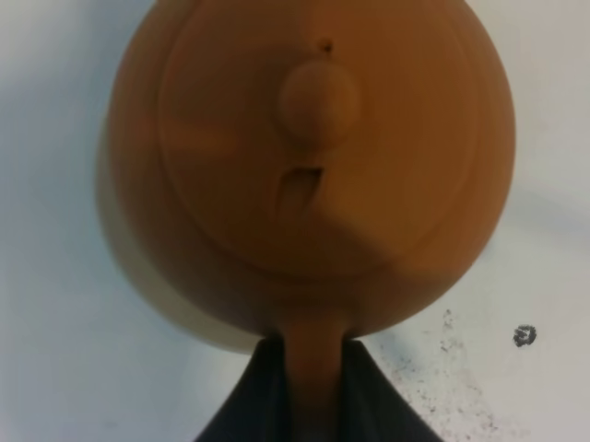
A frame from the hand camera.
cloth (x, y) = Cloth not found.
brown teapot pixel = (313, 157)
